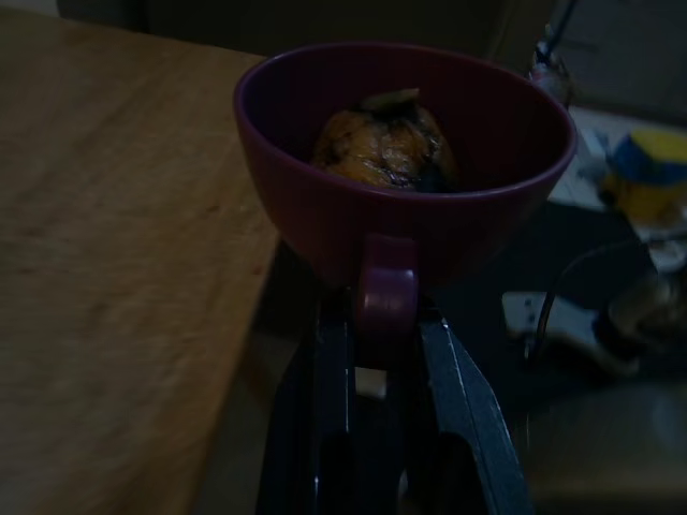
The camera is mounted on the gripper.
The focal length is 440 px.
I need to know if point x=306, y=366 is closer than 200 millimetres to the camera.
yes

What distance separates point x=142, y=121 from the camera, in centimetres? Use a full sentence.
Point x=142, y=121 sits 34.7 centimetres from the camera.

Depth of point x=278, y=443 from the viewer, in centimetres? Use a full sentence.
Point x=278, y=443 is at a depth of 6.7 centimetres.

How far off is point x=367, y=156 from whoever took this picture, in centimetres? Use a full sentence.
From the viewpoint of this photo, point x=367, y=156 is 13.5 centimetres away.

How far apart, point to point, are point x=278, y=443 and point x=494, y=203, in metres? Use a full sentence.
The direct distance between point x=278, y=443 and point x=494, y=203 works out to 0.062 metres.

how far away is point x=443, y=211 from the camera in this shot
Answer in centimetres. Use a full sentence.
Measured from the camera, point x=443, y=211 is 8.9 centimetres away.

